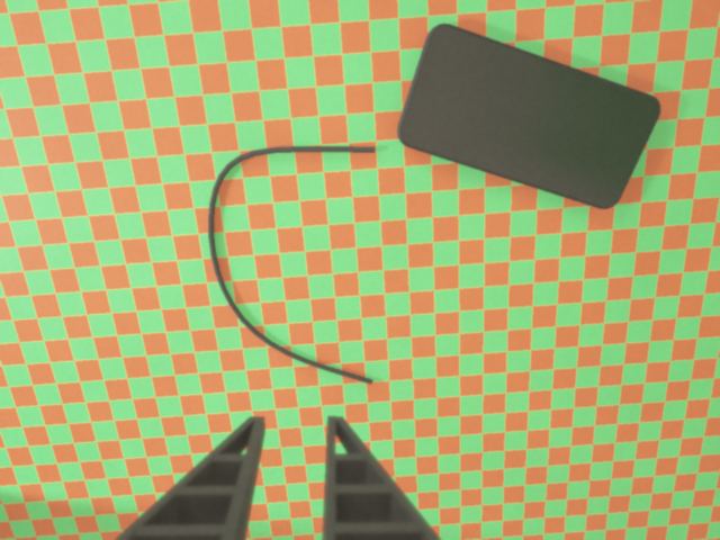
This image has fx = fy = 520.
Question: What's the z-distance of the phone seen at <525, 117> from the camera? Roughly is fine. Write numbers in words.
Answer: Three hundred nine millimetres

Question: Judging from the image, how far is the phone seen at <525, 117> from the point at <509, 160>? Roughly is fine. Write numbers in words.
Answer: Twenty-six millimetres

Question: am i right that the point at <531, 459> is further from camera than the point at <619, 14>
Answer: Yes

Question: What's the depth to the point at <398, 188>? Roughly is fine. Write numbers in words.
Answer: Three hundred twenty-nine millimetres

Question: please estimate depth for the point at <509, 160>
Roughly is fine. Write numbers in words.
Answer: Three hundred seventeen millimetres

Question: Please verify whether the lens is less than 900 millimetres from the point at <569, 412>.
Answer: Yes

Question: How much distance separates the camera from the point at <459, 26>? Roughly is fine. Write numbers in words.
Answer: Three hundred millimetres

